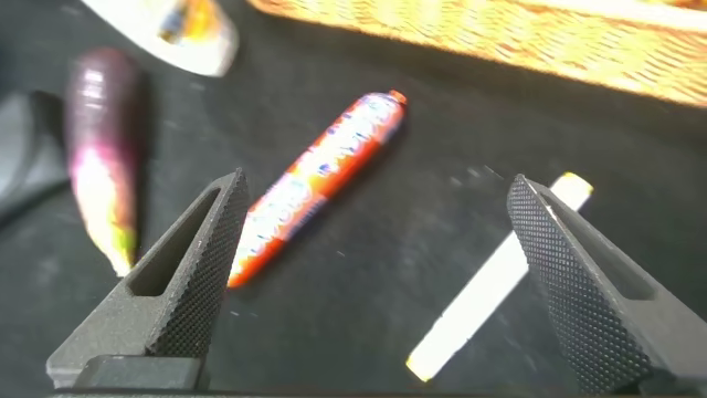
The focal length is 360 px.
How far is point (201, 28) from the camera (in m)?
0.245
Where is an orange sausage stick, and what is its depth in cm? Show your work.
Position in the image: (345, 147)
Edges: (290, 166), (325, 201)
Size in the image = sqrt((325 - 290)^2 + (201 - 166)^2) = 49 px
Actual size: about 3.2 cm
Distance from the camera = focal length * actual size / size in the image = 360 * 3.2 / 49 = 23.5 cm
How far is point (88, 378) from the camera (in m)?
0.061
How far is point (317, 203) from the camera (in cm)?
23.4
